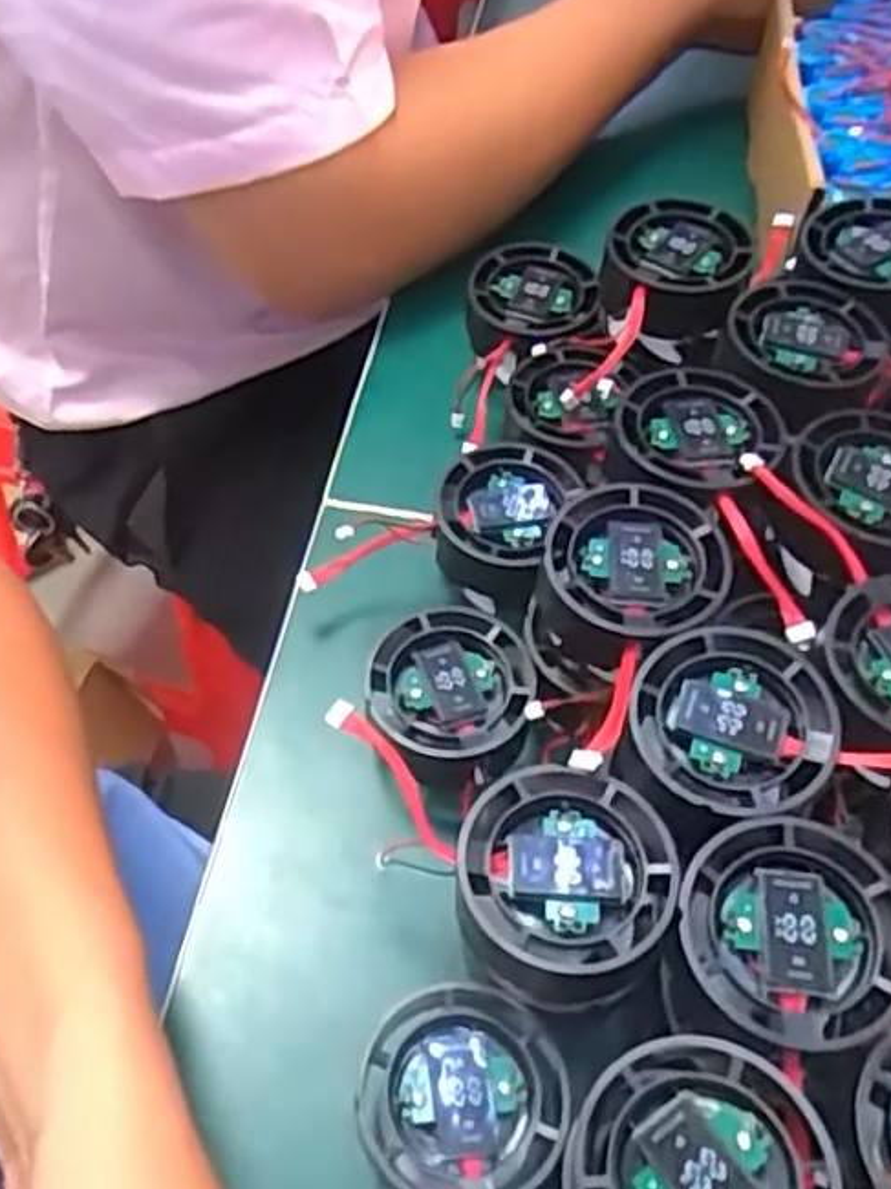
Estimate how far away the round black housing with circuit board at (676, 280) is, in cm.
39.3
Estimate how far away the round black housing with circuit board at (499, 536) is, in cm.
37.9
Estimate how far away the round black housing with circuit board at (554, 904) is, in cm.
28.0
